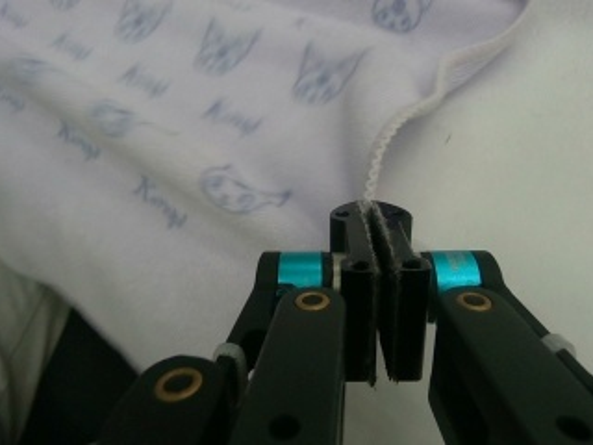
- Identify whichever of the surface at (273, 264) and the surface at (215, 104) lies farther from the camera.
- The surface at (215, 104) is more distant.
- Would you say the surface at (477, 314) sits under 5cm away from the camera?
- no
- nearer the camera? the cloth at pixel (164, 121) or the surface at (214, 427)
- Going with the surface at (214, 427).
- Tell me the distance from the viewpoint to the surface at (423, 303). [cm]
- It's roughly 7.5cm from the lens.
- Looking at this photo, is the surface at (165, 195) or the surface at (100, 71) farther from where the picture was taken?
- Looks like the surface at (100, 71).
